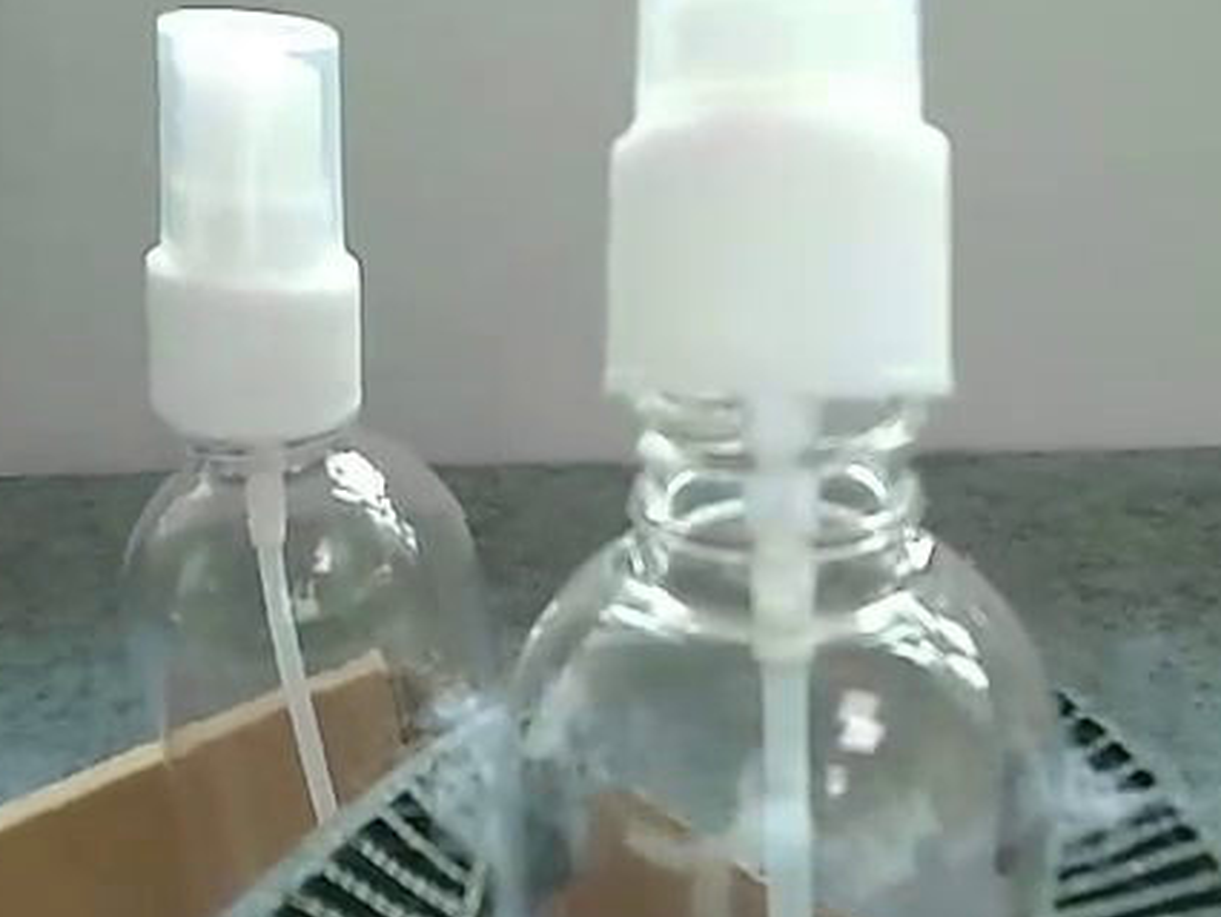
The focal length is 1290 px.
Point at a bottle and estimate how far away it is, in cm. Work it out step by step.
Pixel: (296, 560)
Edge pixels: (159, 22), (349, 781)
Size in pixels = sqrt((349 - 159)^2 + (781 - 22)^2) = 782 px
True size ≈ 8.6 cm
Depth = focal length * true size / size in pixels = 1290 * 8.6 / 782 = 14.2 cm
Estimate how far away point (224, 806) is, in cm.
15.6
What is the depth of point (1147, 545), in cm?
32.1
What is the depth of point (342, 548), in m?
0.147
